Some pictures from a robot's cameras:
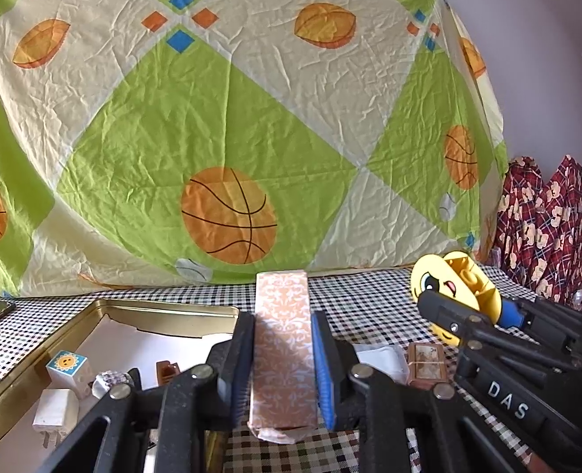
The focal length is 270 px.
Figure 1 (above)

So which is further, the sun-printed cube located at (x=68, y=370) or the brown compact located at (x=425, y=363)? The brown compact is more distant.
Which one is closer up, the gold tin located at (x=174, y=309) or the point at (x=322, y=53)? The gold tin located at (x=174, y=309), it seems.
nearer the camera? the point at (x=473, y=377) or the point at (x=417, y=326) The point at (x=473, y=377) is the nearer one.
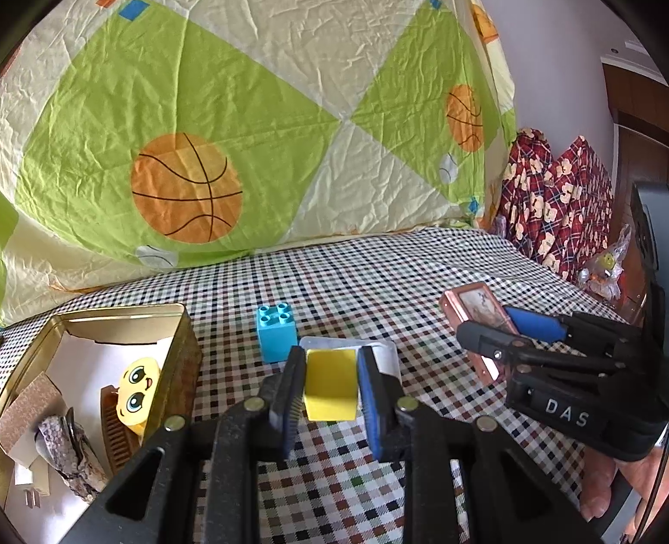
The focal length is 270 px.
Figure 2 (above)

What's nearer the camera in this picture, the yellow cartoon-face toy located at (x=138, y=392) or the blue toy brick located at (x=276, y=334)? The yellow cartoon-face toy, it seems.
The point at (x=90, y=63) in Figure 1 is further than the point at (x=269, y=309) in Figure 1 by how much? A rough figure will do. Around 7 inches deeper.
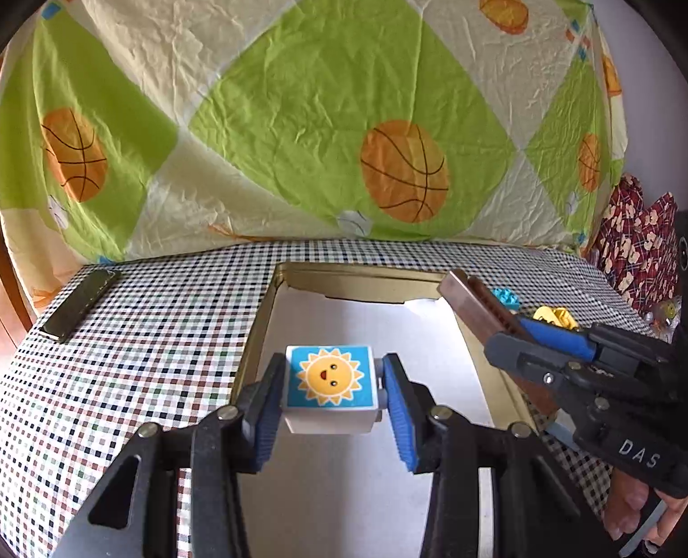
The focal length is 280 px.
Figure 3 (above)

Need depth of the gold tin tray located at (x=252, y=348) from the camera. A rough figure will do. 8 inches from the camera.
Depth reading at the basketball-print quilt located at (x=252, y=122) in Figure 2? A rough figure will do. That's 12 inches.
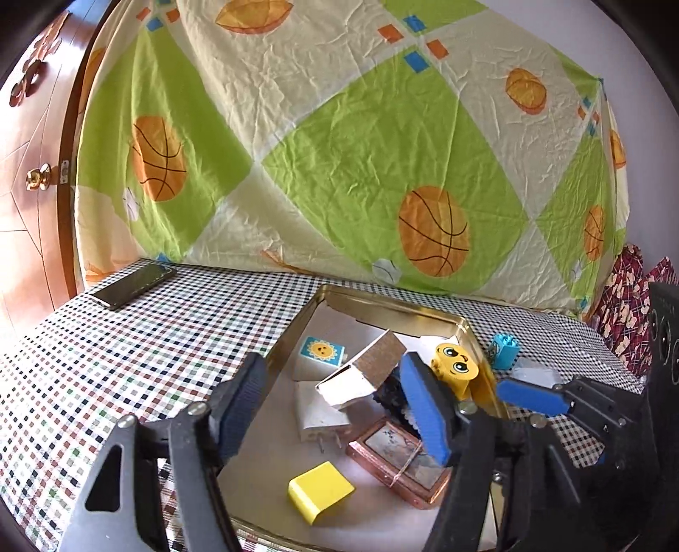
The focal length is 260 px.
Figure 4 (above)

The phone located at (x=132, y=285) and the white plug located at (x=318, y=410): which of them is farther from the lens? It would be the phone.
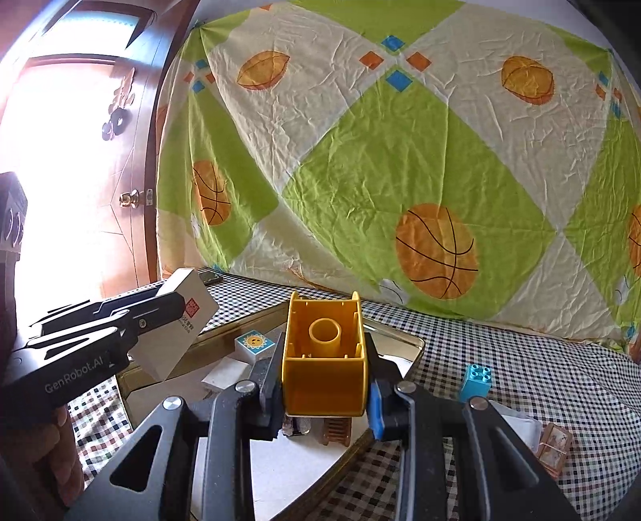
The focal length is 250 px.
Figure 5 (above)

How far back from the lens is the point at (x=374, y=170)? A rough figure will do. Depth: 15 inches.
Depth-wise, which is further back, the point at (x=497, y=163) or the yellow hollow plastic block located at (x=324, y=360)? The point at (x=497, y=163) is further.
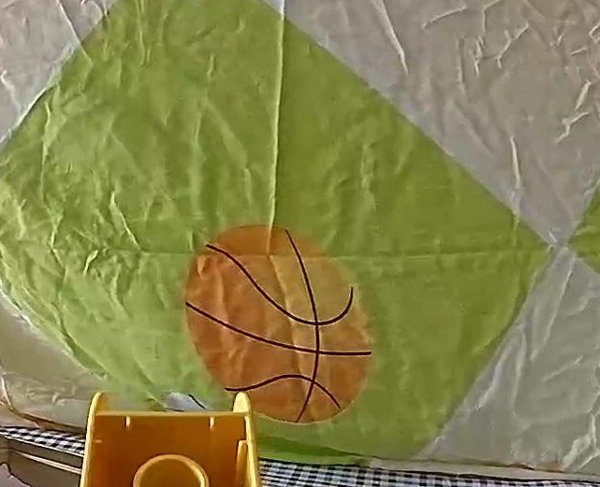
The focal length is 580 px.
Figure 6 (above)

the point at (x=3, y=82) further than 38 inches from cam No
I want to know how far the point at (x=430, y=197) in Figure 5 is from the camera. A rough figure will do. I'd say 14 inches.
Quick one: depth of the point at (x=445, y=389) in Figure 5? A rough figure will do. That's 10 inches.
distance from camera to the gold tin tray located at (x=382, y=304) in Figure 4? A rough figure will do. Somewhere near 13 inches.
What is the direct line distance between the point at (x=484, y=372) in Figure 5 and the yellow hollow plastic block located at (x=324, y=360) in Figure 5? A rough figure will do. It comes to 9 inches.
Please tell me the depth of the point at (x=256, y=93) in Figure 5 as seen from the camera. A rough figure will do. Estimated at 16 inches.
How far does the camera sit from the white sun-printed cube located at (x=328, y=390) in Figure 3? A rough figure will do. Looks like 4 inches.
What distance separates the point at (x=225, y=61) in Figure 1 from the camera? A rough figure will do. It's 14 inches away.
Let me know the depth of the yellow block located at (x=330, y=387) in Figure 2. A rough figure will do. Maybe 5 inches.
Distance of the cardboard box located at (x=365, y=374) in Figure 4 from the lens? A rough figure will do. The depth is 6 inches.
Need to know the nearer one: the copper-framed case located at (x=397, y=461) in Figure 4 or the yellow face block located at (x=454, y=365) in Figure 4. That's the copper-framed case.
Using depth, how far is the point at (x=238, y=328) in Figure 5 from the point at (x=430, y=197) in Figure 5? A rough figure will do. My estimate is 14 inches.
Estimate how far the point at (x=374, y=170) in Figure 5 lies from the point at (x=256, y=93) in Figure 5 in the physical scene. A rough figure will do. 13 inches
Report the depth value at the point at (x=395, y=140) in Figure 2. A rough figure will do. 16 inches from the camera.
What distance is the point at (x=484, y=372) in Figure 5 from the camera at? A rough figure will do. 9 inches from the camera.
